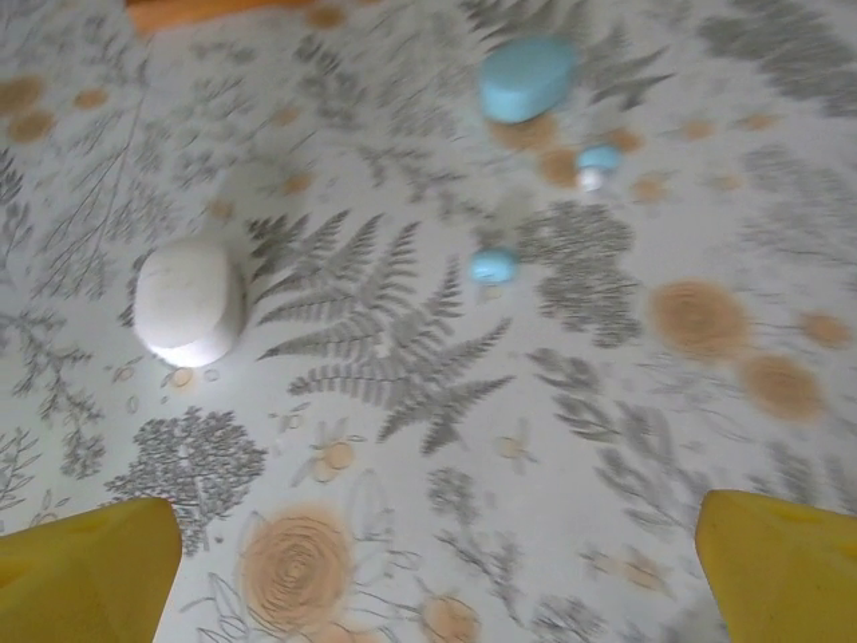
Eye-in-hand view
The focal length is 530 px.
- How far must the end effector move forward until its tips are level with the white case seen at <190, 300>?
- Something like 135 mm.
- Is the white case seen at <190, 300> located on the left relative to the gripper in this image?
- Yep
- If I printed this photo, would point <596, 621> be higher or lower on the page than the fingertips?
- Point <596, 621> is lower in the photo.
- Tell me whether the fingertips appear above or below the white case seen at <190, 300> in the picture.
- In the picture, the fingertips are below the white case seen at <190, 300>.
